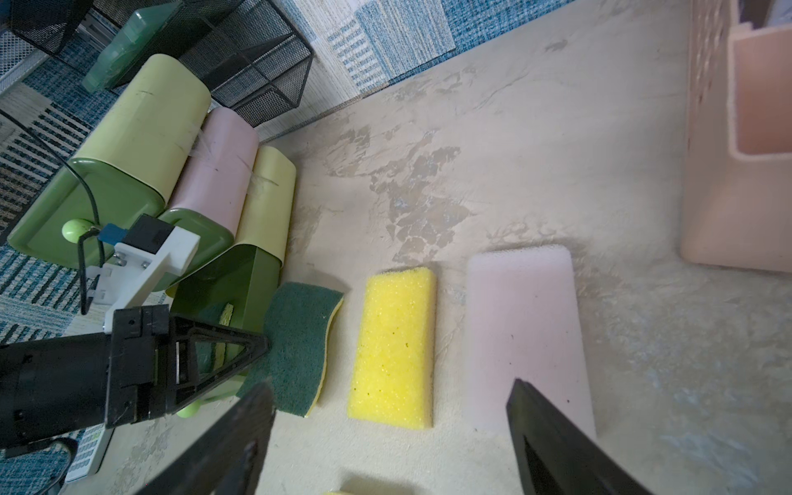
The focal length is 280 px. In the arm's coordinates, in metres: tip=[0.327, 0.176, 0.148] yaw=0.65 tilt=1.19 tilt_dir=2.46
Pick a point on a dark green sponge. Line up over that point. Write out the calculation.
Dark green sponge: at (303, 306)
Spot straight below the gripper: (492, 440)
Error right in the picture ~ -0.173 m
Error up in the picture ~ 0.120 m
Picture right, in the arm's axes = (cos(yaw), sin(yaw)) = (cos(0.65), sin(0.65)) = (0.796, 0.605)
Picture up, in the arm's axes = (-sin(yaw), cos(yaw)) = (-0.605, 0.796)
Move = error right * picture right + error up * picture up = -0.173 * (0.796, 0.605) + 0.120 * (-0.605, 0.796) = (-0.210, -0.009) m
Target = tip + move = (0.327, 0.176) + (-0.210, -0.009) = (0.117, 0.167) m
Length of the move = sqrt((-0.210)**2 + (-0.009)**2) = 0.210 m
Already lined up (within 0.02 m)? 0.210 >= 0.02, so no
